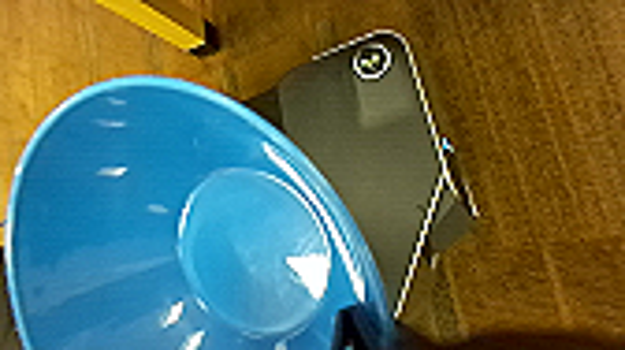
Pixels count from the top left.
Q: Checking: how far is the surface at (42, 284) from my camera right now? Roughly is fine.
A: 163 mm
Q: I need to know which is nearer the camera, the blue bowl at (187, 232) or the surface at (61, 247).
A: the surface at (61, 247)
Q: The surface at (65, 188) and the surface at (567, 191): which one is nearer to the camera?
A: the surface at (65, 188)
